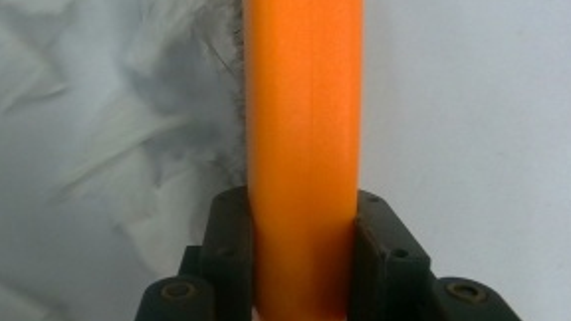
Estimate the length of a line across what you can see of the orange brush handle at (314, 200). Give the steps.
Actual size ≈ 2.2 cm
Edges: (250, 200), (355, 200)
Size in the image = 355 − 250 = 105 px
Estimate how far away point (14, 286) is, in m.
0.14
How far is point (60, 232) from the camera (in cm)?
14.1
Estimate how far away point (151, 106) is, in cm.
14.5
